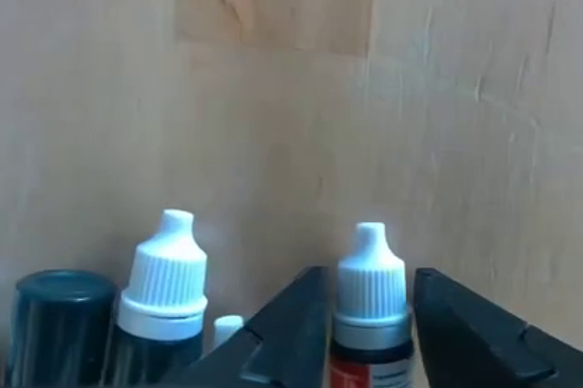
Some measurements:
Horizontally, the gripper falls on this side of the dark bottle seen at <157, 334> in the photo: right
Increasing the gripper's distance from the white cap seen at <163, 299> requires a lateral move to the right.
